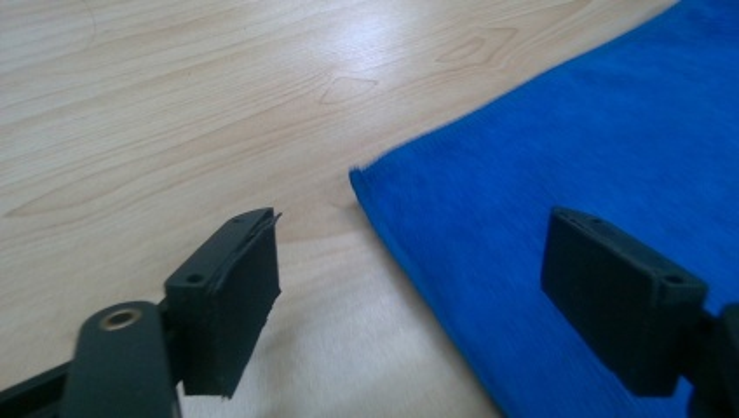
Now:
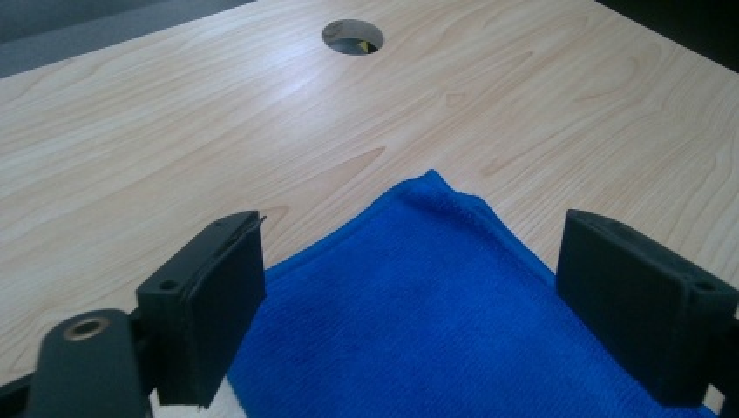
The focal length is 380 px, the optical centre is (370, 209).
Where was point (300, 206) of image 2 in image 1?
[527, 30]
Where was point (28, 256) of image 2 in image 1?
[308, 34]
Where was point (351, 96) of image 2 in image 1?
out of view
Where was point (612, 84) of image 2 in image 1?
out of view
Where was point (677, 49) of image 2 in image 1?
out of view
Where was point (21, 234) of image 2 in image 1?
[297, 19]
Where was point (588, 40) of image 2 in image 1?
out of view
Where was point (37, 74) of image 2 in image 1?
out of view
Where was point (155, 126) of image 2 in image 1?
out of view
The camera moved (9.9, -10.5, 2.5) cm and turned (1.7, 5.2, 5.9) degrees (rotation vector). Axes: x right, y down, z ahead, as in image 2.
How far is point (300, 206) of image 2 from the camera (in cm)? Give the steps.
In image 1: (527, 30)
Lens distortion: small
With the camera's turn undone = (527, 30) rotated by (-1.7, -5.2, -5.9) degrees = (469, 36)
Parallax in y = 36 - 206 = -170 px
Pixels from centre = 36 - 209 = -173 px
Depth = (focal length * move down - pixels from centre * move ahead) / parallax = (380 * (-10.5) - (-173) * 2.5) / (-170) = (-3990 - (-432.5)) / (-170) = -3557.5 / (-170) = 20.9 cm
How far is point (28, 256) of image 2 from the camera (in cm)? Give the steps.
In image 1: (308, 34)
Lens distortion: small
With the camera's turn undone = (308, 34) rotated by (-1.7, -5.2, -5.9) degrees = (256, 53)
Parallax in x = 256 - 28 = 228 px
Pixels from centre = 256 - 370 = -114 px
Depth = (focal length * move right - pixels from centre * move ahead) / parallax = (380 * 9.9 - (-114) * 2.5) / 228 = (3762 - (-285)) / 228 = 4047 / 228 = 17.8 cm
